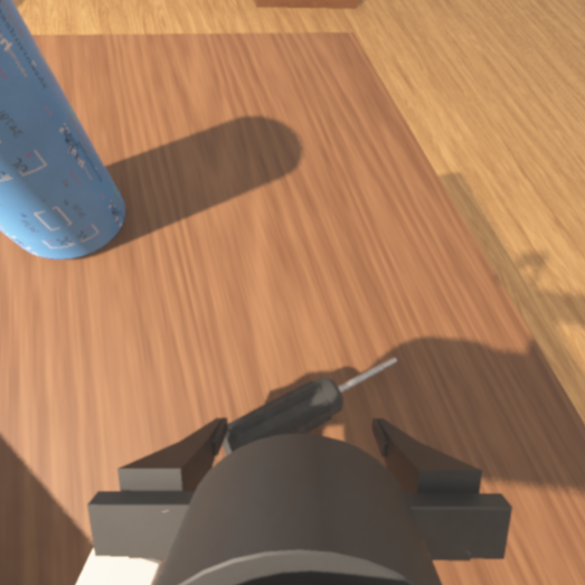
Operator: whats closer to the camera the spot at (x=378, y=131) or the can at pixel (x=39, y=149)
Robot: can at pixel (x=39, y=149)
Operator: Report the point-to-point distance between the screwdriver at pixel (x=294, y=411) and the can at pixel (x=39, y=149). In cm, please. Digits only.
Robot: 16.5
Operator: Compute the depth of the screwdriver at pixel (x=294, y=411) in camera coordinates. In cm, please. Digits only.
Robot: 15.5
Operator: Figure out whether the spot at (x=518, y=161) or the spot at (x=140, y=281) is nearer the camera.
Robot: spot at (x=140, y=281)
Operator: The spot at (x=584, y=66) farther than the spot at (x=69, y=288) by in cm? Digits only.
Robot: 169.8
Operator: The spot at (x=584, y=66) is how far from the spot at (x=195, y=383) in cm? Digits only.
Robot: 292.8
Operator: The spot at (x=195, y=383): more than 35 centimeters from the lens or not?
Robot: No
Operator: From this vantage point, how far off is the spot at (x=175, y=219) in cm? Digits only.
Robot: 21.7
